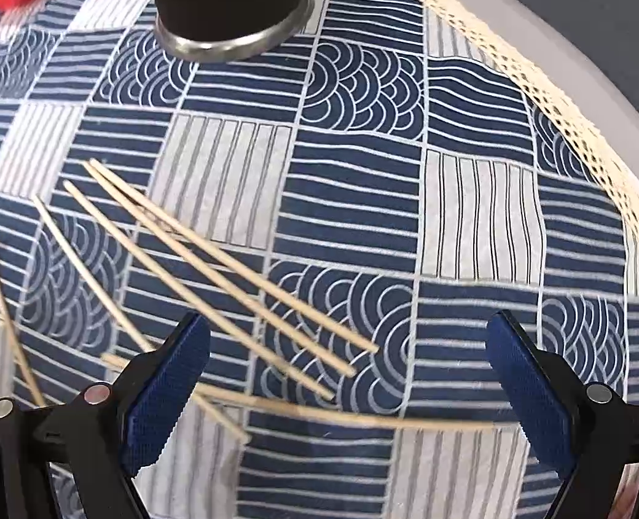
Q1. Where along the depth axis is pixel x=42, y=253, counting from the camera, in millimetres?
A1. 181 millimeters

Q2. Of pixel x=199, y=159 and pixel x=453, y=472, which lies nearer to the camera?
A2. pixel x=453, y=472

Q3. Depth estimate for pixel x=118, y=91, please. In millimetres, please.
A3. 207 millimeters

Q4. Let me know the depth of pixel x=160, y=481. In millimetres, please.
A4. 156 millimeters

Q5. Checking: how far is pixel x=130, y=328 from my camera right now, in millimetres?
A5. 172 millimeters

